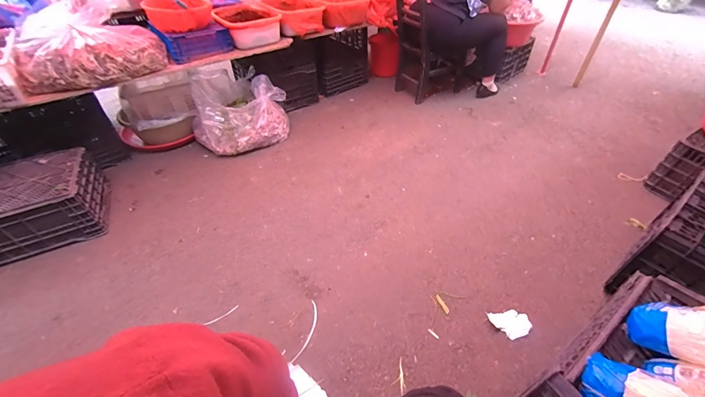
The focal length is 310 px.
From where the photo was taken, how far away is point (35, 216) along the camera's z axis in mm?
1210

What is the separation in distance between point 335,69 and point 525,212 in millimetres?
1481

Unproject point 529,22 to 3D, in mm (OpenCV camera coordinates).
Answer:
(1150, -1139, 2008)

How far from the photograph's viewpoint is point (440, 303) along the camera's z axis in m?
1.10

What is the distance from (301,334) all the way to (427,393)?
0.62m

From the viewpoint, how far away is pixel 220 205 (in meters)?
1.47

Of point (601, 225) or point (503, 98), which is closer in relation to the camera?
point (601, 225)

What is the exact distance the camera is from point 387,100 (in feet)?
6.89

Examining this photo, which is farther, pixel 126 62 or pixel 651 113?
pixel 651 113

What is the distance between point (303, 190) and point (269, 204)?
6.99 inches

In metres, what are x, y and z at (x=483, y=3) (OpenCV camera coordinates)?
(0.764, -1.134, 1.801)

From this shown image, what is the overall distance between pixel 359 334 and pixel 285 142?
114.6 cm

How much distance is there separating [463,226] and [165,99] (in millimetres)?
1672

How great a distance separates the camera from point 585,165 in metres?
1.65

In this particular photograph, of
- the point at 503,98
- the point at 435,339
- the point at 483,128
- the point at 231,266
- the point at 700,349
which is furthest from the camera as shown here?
the point at 503,98

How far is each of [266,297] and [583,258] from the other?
123.8 cm

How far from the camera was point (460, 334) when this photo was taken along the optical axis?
3.385ft

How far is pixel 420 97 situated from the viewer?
2.07 m

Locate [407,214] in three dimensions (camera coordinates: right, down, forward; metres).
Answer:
(0.248, 0.071, 1.398)

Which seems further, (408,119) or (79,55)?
(408,119)

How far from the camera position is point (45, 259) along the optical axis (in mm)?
1279

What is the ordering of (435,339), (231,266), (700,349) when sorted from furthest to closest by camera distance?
(231,266)
(435,339)
(700,349)

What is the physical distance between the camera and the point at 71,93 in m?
1.31
